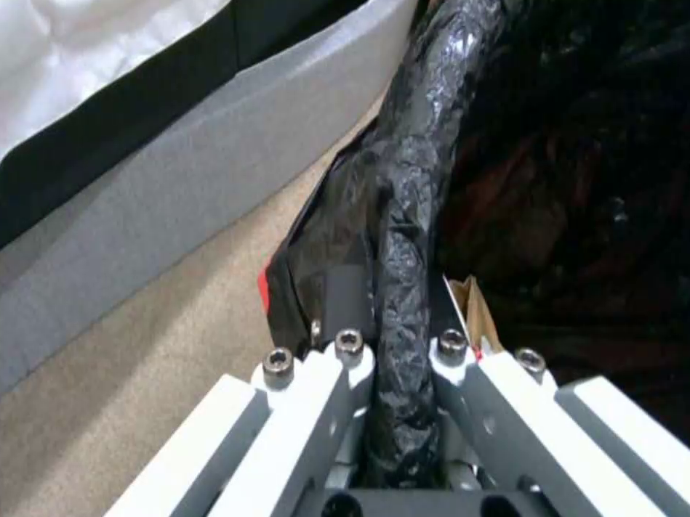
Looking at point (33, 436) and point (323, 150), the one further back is point (323, 150).
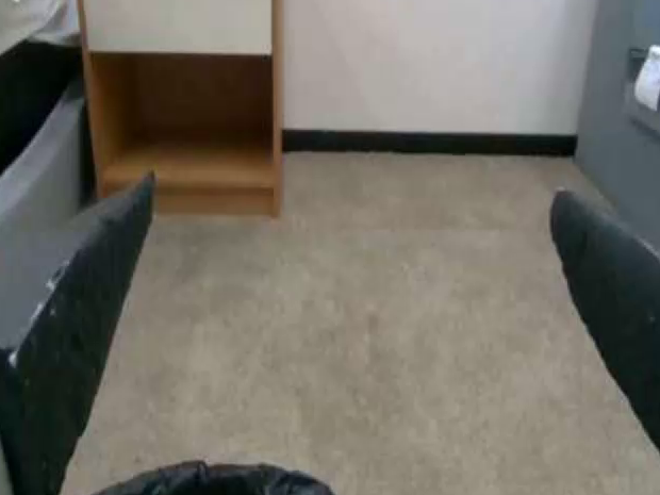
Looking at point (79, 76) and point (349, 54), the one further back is point (349, 54).
